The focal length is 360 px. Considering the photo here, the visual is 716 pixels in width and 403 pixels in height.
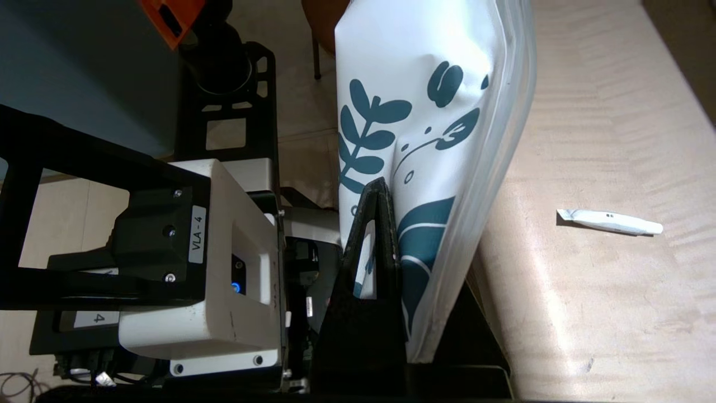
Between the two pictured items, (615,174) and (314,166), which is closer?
(615,174)

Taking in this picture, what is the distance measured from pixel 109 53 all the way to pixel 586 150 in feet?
3.233

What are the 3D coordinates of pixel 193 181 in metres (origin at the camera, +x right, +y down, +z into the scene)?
(-0.118, -0.012, 0.260)

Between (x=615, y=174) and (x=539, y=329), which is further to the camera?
(x=615, y=174)

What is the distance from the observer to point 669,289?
10.50 inches

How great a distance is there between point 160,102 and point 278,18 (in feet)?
1.937

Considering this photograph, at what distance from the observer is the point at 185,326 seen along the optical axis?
235 mm

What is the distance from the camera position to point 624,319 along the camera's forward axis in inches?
10.29

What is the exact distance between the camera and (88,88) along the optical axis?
85.5cm

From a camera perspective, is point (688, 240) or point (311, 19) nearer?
point (688, 240)

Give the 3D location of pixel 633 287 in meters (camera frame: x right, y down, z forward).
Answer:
(0.206, 0.067, 0.269)

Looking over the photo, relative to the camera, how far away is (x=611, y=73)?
1.110ft

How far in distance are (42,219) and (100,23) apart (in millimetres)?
820

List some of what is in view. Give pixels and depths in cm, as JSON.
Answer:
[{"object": "tube", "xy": [610, 222], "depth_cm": 27.5}]

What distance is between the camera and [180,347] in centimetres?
27.1

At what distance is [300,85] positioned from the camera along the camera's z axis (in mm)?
1250

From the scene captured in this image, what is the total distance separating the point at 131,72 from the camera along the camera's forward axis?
917 mm

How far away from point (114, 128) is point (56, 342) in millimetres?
778
